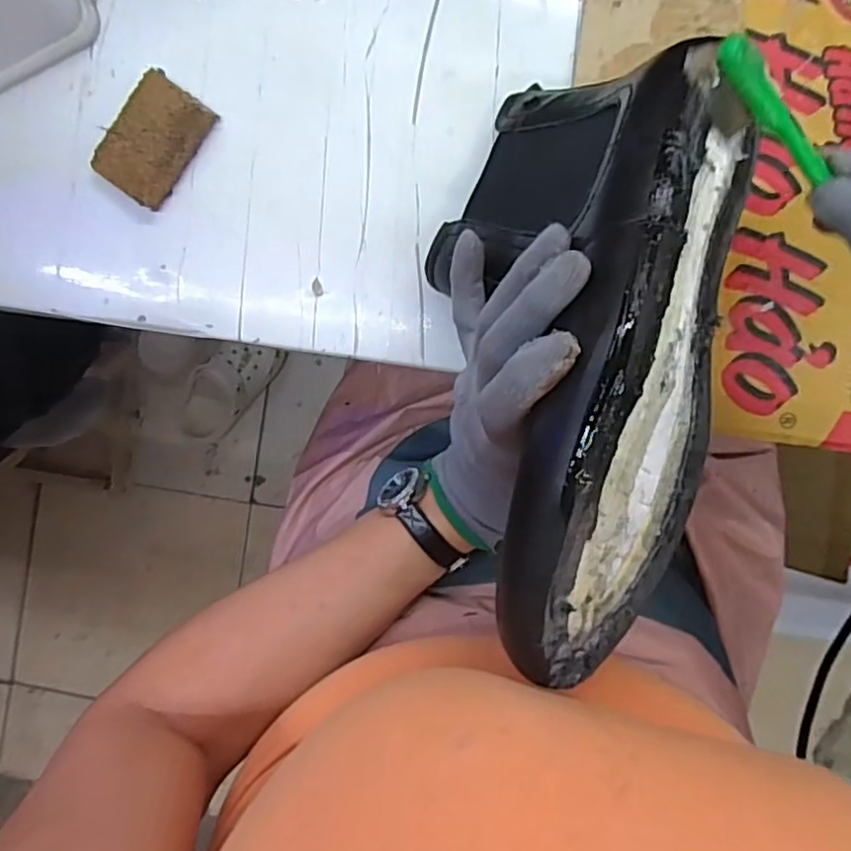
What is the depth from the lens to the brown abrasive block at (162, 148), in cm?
38.7
